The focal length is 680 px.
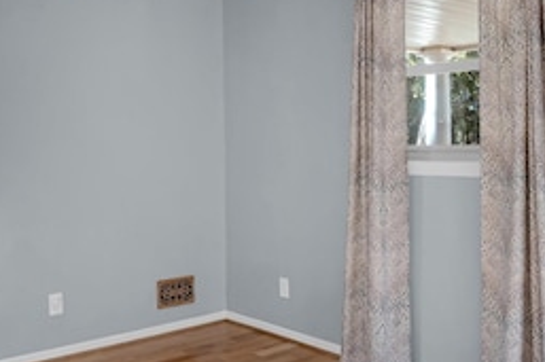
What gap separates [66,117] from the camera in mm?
4113

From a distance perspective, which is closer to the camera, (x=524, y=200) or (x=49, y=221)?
(x=524, y=200)

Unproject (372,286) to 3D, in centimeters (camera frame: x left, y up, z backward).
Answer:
(-55, -58, -377)

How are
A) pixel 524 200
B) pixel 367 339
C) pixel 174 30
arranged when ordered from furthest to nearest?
pixel 174 30 → pixel 367 339 → pixel 524 200

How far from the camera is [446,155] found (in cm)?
363

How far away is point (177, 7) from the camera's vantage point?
4.62 metres

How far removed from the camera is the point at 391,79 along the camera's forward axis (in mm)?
3687

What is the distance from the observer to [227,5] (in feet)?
15.9

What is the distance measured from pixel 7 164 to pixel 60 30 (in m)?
0.87

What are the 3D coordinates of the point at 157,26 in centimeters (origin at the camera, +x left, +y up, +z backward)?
(78, 106, -452)

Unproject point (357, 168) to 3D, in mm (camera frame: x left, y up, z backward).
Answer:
(-480, 79, -3865)

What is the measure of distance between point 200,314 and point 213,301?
0.44 feet

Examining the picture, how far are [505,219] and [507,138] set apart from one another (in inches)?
15.0

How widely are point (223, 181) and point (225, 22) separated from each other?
116cm

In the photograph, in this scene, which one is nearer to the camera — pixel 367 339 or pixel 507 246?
pixel 507 246

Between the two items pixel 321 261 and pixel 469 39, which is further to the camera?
pixel 321 261

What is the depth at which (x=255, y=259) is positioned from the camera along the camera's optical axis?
475cm

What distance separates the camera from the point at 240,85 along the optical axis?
477 cm

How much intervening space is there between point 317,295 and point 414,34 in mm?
1725

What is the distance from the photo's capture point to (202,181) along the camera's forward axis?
4818 millimetres

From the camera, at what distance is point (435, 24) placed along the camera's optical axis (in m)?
3.69

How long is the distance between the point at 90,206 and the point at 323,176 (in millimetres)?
1480

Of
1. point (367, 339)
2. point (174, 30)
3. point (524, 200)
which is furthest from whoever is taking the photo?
point (174, 30)
